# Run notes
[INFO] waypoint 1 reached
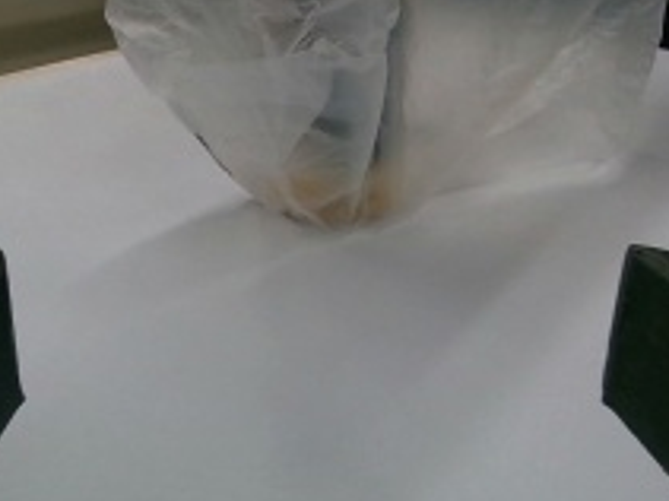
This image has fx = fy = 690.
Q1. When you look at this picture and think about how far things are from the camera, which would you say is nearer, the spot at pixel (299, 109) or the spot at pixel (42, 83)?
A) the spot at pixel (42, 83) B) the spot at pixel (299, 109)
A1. B

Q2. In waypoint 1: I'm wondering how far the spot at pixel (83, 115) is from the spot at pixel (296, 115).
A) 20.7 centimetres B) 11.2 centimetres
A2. A

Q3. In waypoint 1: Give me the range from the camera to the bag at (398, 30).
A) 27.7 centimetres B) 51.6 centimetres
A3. A

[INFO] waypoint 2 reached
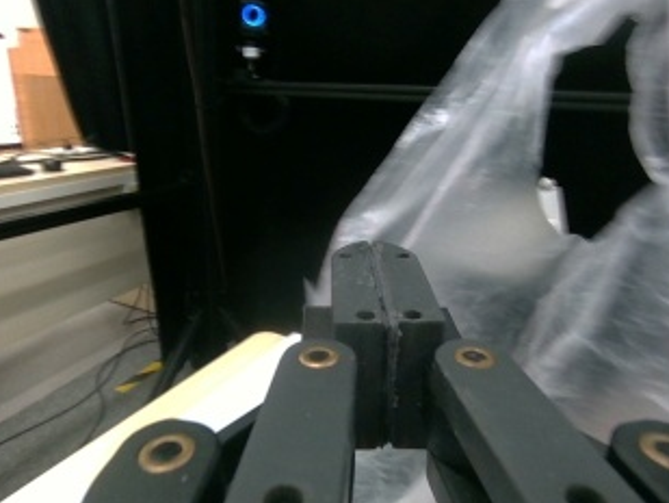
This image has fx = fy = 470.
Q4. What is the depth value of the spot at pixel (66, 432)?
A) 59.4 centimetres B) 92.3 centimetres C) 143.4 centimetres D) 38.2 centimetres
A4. C

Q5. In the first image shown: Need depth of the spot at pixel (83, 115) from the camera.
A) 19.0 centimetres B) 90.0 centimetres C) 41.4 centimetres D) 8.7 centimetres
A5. C

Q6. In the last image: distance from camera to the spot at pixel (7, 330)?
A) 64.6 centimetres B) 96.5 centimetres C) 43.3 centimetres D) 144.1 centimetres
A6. D

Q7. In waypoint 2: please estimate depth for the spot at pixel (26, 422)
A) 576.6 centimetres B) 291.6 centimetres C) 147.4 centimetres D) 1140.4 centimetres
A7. C

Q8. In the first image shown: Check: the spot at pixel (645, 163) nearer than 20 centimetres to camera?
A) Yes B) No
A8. B

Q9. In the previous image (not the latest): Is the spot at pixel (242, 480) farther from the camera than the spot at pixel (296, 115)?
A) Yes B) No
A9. B

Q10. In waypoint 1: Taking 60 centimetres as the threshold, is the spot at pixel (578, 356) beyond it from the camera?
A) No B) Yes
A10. A

